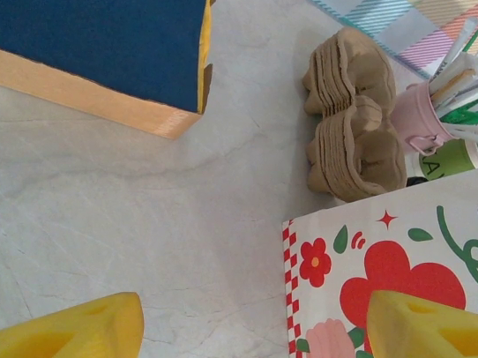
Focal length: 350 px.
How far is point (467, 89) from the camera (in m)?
0.44
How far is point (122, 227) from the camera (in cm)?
28.3
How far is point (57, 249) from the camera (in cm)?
25.1
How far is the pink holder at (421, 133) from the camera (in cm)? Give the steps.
Actual span ≈ 9.6 cm
Edge pixels: (404, 92), (434, 153)
Apparent span = √((434 - 404)² + (153 - 92)²) = 68 px
Distance from the camera = focal length × actual span / apparent span = 350 × 9.6 / 68 = 49.4 cm
